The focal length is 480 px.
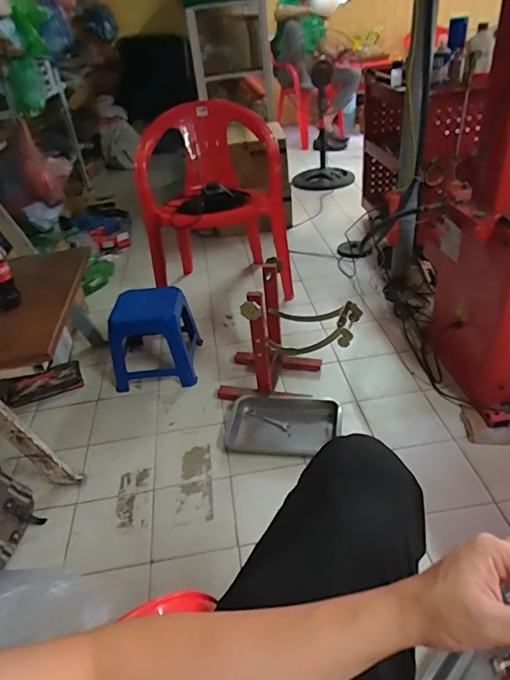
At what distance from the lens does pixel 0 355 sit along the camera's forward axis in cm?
101.3

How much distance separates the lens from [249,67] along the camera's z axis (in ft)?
7.514

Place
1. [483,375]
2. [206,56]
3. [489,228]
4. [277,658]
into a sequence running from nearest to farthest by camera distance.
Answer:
[277,658] → [489,228] → [483,375] → [206,56]

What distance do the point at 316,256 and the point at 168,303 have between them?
0.839 meters

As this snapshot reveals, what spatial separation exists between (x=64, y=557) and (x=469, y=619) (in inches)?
38.86

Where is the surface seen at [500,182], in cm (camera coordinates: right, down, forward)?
(52.6, -33.6, 101.8)

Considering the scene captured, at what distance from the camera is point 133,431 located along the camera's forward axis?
1.364 m

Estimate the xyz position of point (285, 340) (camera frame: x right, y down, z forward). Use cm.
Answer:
(10.2, 0.1, 160.3)

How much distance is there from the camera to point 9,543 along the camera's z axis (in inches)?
40.93

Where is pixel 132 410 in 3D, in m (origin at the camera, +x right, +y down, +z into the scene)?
(-0.370, 0.213, 1.433)

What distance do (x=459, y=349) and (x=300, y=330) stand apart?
1.661 feet

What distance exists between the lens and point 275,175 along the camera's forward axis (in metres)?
1.572

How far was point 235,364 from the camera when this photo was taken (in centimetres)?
153.9

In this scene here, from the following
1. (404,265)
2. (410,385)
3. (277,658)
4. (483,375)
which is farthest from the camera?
(404,265)

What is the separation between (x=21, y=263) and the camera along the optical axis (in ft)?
4.676

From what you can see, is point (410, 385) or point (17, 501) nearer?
point (17, 501)

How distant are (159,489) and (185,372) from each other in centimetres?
40.2

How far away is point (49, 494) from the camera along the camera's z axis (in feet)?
3.925

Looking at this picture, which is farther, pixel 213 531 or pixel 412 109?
pixel 412 109

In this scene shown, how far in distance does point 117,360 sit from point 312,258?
0.960 m

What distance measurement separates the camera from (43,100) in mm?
1900

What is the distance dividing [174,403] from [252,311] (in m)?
0.449

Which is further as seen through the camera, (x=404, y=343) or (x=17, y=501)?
(x=404, y=343)
